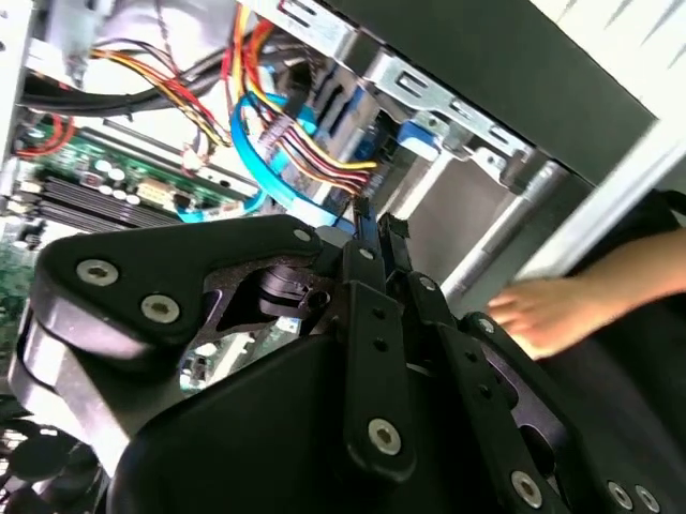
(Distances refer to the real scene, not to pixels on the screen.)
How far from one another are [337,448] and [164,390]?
0.030m

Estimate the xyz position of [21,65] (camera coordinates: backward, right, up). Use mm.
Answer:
(-133, -101, 60)

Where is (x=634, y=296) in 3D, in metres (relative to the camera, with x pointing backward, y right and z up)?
(-0.469, 0.327, -0.046)

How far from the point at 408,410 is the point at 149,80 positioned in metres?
0.218

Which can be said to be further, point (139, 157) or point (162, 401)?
point (139, 157)

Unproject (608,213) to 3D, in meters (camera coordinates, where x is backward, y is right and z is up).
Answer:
(-0.446, 0.283, 0.044)

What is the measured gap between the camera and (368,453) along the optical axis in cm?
6.0

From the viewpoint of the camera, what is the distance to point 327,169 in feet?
0.592

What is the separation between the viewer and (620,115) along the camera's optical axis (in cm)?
17.3

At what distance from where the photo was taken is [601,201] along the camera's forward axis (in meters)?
0.433

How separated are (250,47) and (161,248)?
11.8 cm

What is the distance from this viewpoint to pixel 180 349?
68 millimetres

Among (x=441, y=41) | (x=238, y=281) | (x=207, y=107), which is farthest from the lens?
(x=207, y=107)

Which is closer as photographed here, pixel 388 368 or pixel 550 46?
pixel 388 368

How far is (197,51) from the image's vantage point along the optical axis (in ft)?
0.905

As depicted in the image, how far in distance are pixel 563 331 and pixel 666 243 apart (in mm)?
174

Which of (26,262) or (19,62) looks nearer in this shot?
(19,62)

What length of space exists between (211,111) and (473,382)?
212mm

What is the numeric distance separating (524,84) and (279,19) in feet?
0.302

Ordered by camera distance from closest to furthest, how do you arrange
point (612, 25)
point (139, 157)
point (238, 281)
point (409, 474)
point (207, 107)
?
point (409, 474) → point (238, 281) → point (207, 107) → point (139, 157) → point (612, 25)

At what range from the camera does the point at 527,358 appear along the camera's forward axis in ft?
0.373

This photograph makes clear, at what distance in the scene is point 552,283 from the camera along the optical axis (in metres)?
0.483

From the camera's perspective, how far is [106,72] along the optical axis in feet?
0.894
